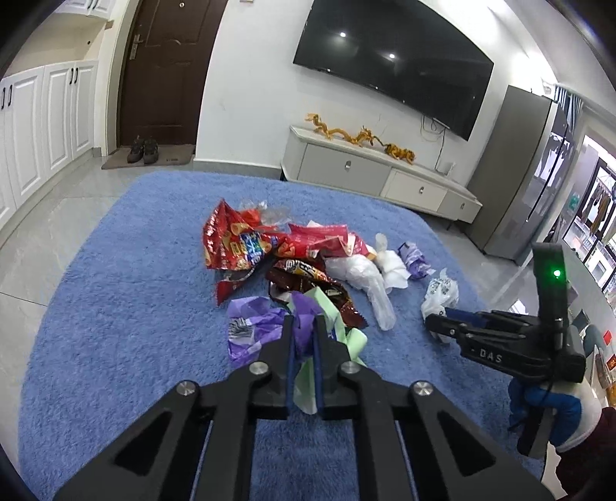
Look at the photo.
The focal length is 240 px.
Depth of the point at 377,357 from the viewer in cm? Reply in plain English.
The camera depth at the point at 377,357 is 20.0 cm.
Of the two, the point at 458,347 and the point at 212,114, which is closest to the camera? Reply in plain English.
For the point at 458,347 versus the point at 212,114, closer to the camera is the point at 458,347.
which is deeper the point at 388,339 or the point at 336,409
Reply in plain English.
Of the point at 388,339 and the point at 336,409, the one with the larger depth is the point at 388,339.
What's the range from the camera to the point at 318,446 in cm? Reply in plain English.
The point at 318,446 appears at a camera distance of 12.8 cm.
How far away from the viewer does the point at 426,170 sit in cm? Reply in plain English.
From the viewpoint of this photo, the point at 426,170 is 161.1 cm away.
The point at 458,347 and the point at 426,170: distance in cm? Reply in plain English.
The direct distance between the point at 458,347 and the point at 426,170 works out to 178.3 cm.
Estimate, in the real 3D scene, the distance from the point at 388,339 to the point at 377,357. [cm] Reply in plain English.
The direct distance between the point at 388,339 and the point at 377,357 works out to 2.6 cm.
